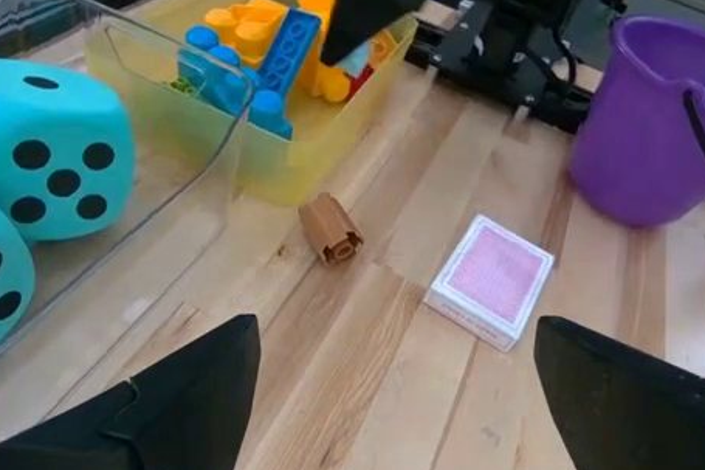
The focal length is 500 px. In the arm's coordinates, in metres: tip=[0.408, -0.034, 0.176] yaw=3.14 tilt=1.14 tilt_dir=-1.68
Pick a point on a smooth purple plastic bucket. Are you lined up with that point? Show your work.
Smooth purple plastic bucket: at (688, 117)
Spot straight below the gripper: below the image
Gap right in the image ≈ 0.232 m
Gap up in the image ≈ 0.242 m
Image right, in the arm's axes = (cos(yaw), sin(yaw)) = (cos(3.14), sin(3.14)) = (-1.000, 0.002)
Image up, in the arm's axes = (-sin(yaw), cos(yaw)) = (-0.002, -1.000)
Move = gap right · image right + gap up · image up = 0.232 · (-1.000, 0.002) + 0.242 · (-0.002, -1.000) = (-0.232, -0.242) m
Goal = tip + move = (0.408, -0.034) + (-0.232, -0.242) = (0.176, -0.276) m
Distance to move = √((-0.232)² + (-0.242)²) = 0.335 m
Lined up (within 0.02 m)? 0.335 ≥ 0.02, so no
